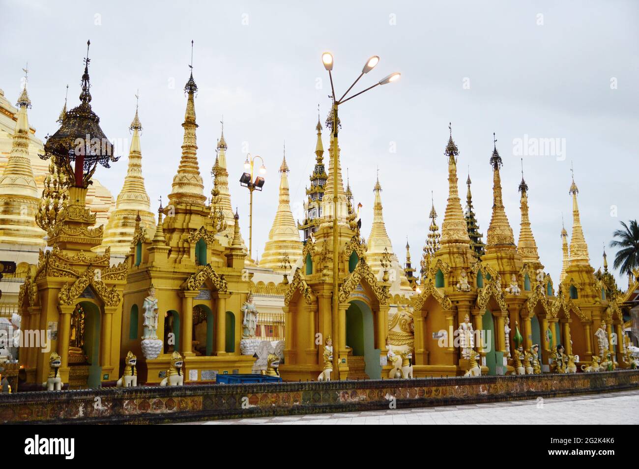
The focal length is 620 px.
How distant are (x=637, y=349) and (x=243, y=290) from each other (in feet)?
80.1

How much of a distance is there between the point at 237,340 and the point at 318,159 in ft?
34.1

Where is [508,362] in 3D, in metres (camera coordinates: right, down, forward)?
(9.05, 6.10, 29.50)

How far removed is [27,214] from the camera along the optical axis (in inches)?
1341

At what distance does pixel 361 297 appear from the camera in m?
24.6

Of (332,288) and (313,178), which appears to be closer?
(332,288)

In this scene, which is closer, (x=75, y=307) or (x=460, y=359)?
(x=75, y=307)

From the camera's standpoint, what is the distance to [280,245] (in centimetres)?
4681

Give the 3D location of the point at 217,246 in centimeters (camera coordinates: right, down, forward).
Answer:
(-437, 49, 2631)

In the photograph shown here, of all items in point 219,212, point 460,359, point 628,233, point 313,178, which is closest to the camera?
point 460,359

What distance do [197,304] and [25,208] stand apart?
16853 mm

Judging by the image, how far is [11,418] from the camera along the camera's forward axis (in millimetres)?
11781

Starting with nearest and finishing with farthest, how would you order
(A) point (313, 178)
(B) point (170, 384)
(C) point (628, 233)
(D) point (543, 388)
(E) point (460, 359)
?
1. (B) point (170, 384)
2. (D) point (543, 388)
3. (E) point (460, 359)
4. (C) point (628, 233)
5. (A) point (313, 178)

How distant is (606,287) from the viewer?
3994 centimetres

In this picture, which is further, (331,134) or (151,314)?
(331,134)

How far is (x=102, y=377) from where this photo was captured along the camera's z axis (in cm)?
1984

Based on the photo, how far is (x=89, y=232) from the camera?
20016 mm

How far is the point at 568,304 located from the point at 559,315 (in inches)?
39.9

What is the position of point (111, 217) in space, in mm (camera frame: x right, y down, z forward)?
(-13171, -1104, 39062)

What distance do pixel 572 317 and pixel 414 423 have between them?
27486 millimetres

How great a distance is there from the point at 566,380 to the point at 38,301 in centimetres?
1842

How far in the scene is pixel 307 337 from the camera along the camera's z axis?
24.2 metres
